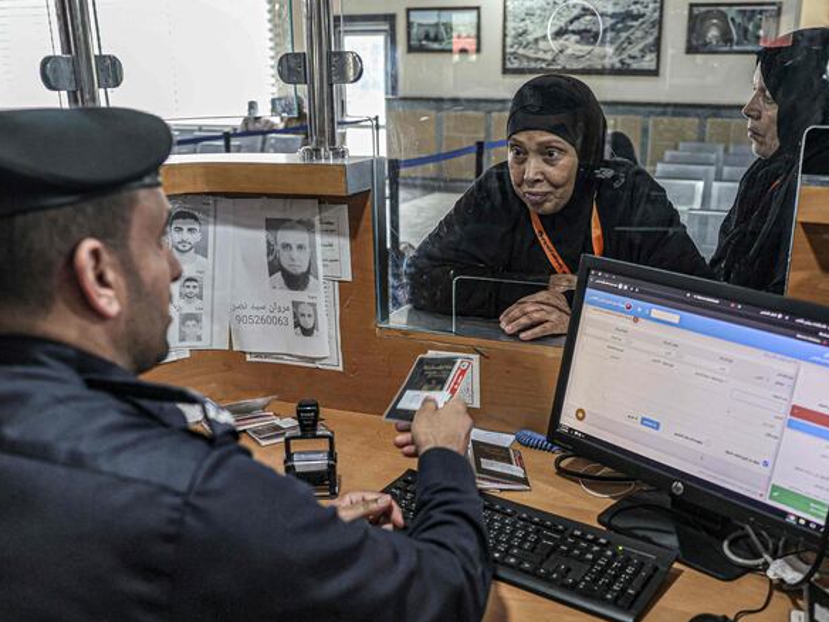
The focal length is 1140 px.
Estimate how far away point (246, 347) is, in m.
1.993
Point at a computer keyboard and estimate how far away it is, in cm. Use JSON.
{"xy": [564, 555], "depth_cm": 145.1}
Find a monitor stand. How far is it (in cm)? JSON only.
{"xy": [676, 530], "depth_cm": 154.9}
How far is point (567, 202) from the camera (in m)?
2.071
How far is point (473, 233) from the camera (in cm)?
211.3
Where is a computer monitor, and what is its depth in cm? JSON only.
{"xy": [726, 404], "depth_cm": 145.8}
